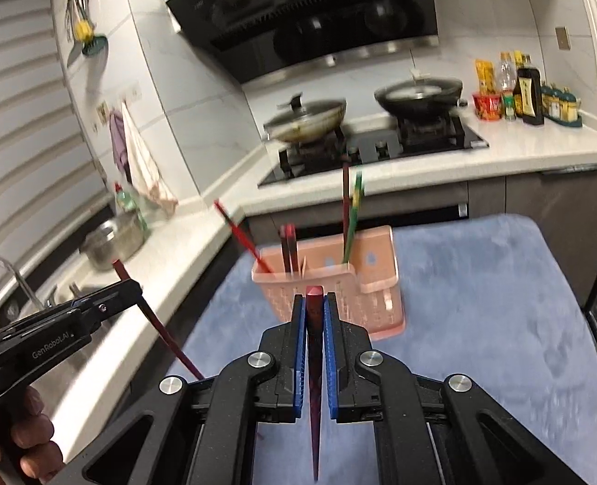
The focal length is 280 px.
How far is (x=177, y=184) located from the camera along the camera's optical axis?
0.913 metres

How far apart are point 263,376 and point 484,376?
0.340 m

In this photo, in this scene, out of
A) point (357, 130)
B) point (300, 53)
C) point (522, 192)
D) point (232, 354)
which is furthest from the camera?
point (357, 130)

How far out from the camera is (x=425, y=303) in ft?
1.349

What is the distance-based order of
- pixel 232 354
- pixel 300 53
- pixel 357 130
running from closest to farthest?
pixel 232 354 < pixel 300 53 < pixel 357 130

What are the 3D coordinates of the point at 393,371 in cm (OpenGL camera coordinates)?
(2.5, -3.6, -7.0)

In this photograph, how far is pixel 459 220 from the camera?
0.732 m

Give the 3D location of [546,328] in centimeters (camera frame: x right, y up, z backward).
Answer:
(34.3, -12.6, -27.3)

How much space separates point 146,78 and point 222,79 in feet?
1.417

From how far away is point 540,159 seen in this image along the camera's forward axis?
537 mm

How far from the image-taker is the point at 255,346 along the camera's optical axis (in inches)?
18.11

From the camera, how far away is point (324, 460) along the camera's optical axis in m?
0.267

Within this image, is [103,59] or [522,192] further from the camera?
[103,59]

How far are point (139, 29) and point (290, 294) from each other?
93.7 centimetres

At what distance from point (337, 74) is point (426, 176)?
71.1cm

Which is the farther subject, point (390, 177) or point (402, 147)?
point (402, 147)

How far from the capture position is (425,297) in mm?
419

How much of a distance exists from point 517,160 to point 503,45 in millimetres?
728

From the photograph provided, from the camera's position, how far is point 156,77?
2.363 ft

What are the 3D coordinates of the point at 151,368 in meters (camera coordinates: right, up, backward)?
(-0.312, -0.265, -0.504)

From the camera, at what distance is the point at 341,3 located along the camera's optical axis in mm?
748

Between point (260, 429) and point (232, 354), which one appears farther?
point (232, 354)

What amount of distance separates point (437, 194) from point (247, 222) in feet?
1.934
